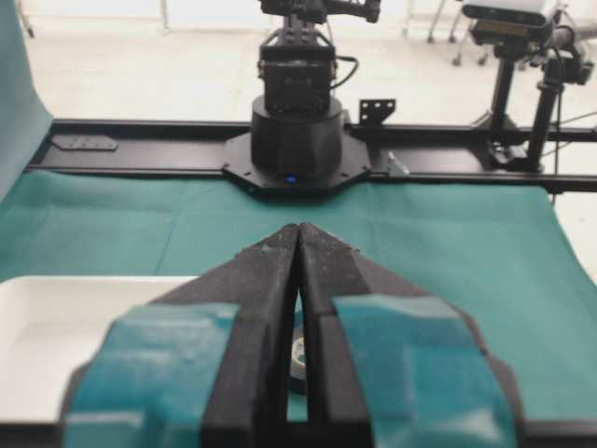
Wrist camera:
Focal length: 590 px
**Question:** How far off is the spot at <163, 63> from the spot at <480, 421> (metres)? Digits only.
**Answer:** 4.428

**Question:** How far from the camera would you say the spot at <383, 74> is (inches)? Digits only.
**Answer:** 160.7

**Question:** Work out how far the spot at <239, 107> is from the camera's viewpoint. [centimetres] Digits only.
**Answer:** 350.0

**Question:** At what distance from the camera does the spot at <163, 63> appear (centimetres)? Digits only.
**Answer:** 425.4

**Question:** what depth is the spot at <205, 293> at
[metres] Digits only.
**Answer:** 0.108

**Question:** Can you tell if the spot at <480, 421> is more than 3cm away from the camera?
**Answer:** yes

